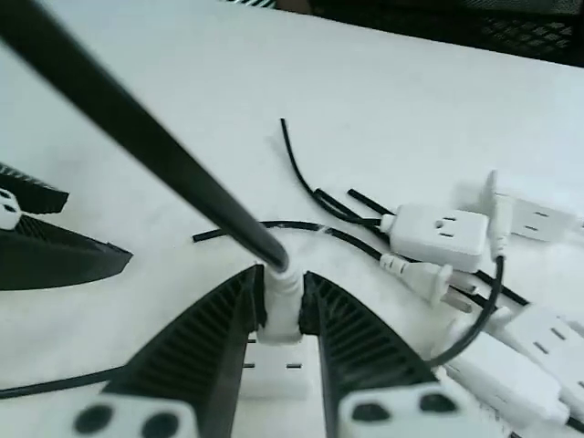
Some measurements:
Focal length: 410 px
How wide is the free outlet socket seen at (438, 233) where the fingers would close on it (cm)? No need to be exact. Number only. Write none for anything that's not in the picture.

3

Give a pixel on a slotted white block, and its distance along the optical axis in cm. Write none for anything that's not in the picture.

(275, 372), 21 centimetres

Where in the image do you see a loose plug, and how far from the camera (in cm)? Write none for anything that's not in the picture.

(422, 276), 22 centimetres

